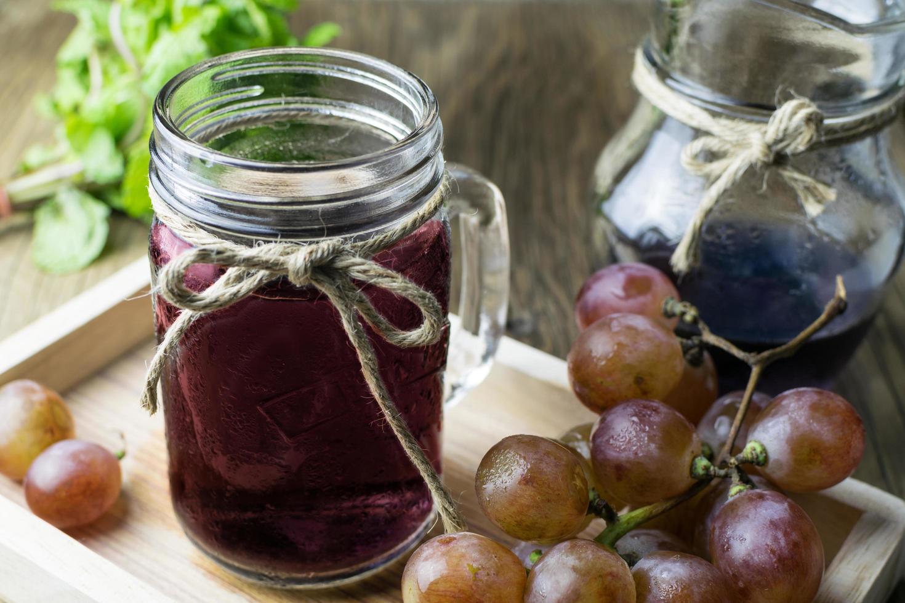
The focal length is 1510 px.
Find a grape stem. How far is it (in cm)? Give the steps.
Position in the image: (724, 458)
Endpoints: (612, 547), (838, 275)
Span in the image = √((838 - 612)² + (547 - 275)²) = 354 px
Actual span ≈ 8.9 cm
Depth = focal length × actual span / span in the image = 1510 × 8.9 / 354 = 38.0 cm
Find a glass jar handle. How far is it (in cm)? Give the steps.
Position in the image: (478, 279)
Endpoints: (458, 400), (479, 175)
Span in the image = √((479 - 458)² + (400 - 175)²) = 226 px
Actual span ≈ 6.4 cm
Depth = focal length × actual span / span in the image = 1510 × 6.4 / 226 = 42.8 cm
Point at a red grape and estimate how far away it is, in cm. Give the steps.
Position in the image: (533, 489)
Endpoints: (483, 458), (587, 523)
Span in the image = √((587 - 483)² + (523 - 458)²) = 123 px
Actual span ≈ 2.8 cm
Depth = focal length × actual span / span in the image = 1510 × 2.8 / 123 = 34.4 cm
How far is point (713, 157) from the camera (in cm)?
45.0
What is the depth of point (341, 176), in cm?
33.2
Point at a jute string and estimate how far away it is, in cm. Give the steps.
Position in the image: (334, 284)
Endpoints: (152, 202), (464, 522)
Span in the image = √((464 - 152)² + (522 - 202)²) = 447 px
Actual span ≈ 9.8 cm
Depth = focal length × actual span / span in the image = 1510 × 9.8 / 447 = 33.1 cm
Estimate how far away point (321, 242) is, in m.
0.330
